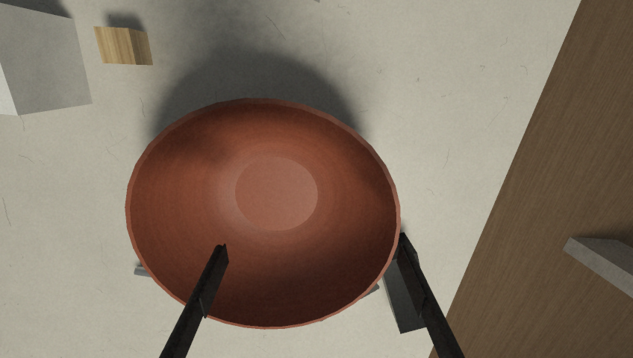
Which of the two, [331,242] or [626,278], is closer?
[331,242]

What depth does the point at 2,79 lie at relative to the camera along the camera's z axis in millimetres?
141

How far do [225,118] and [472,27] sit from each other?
0.195 metres

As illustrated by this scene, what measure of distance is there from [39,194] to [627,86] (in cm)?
191.6

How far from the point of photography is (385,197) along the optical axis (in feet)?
0.608

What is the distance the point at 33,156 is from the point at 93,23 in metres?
0.127

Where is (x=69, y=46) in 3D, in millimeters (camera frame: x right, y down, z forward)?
(-172, -92, 177)

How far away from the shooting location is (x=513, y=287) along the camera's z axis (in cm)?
159.3

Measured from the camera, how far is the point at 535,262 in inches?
59.92

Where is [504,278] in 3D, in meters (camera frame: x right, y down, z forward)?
(1.149, 0.608, 1.559)

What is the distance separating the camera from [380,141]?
0.739 feet

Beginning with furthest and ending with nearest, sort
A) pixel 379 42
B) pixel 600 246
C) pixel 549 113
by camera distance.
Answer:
pixel 600 246
pixel 549 113
pixel 379 42

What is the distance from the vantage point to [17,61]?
0.146 m

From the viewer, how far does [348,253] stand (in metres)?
0.229

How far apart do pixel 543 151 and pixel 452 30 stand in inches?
56.90

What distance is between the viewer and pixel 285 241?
254mm

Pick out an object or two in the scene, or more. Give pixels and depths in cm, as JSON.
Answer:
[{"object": "bowl", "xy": [268, 209], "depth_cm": 24.2}, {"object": "block", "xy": [401, 293], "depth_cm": 25.3}]

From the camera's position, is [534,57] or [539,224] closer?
[534,57]
